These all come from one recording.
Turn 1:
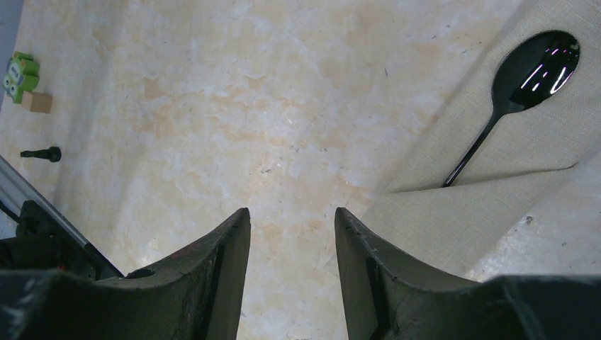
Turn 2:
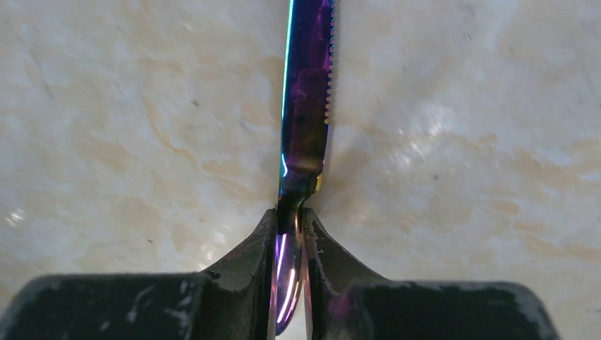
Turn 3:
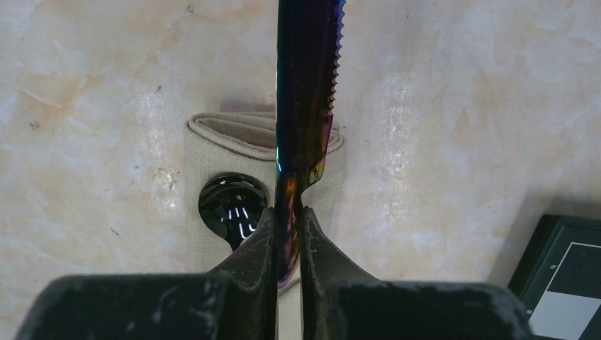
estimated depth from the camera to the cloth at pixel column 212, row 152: 182mm
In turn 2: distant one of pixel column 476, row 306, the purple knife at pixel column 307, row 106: the purple knife at pixel column 307, row 106
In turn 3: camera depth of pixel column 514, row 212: 192mm
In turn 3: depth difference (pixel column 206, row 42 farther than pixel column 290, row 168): 42mm
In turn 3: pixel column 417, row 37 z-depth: 159mm
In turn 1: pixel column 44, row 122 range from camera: 471mm
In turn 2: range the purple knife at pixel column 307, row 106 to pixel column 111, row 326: 100mm
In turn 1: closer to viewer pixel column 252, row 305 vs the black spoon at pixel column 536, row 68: the black spoon at pixel column 536, row 68
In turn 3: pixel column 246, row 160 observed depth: 180mm
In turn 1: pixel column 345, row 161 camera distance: 276mm
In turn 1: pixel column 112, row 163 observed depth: 407mm
